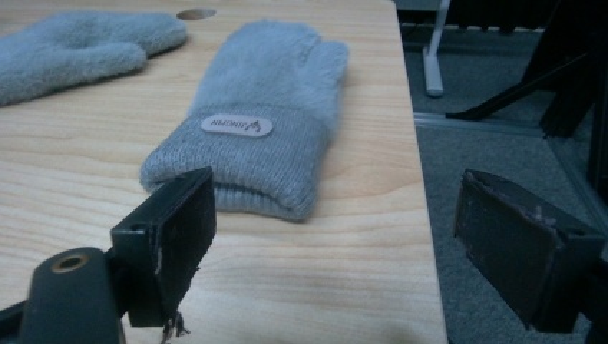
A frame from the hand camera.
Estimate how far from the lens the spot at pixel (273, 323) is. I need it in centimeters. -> 12.0 cm
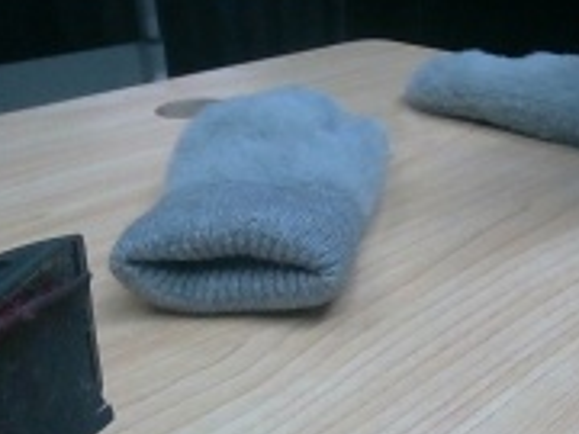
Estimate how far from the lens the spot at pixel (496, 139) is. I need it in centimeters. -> 40.0 cm
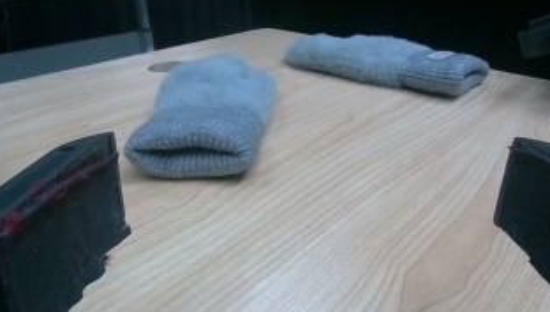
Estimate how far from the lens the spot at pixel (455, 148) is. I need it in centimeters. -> 27.6 cm
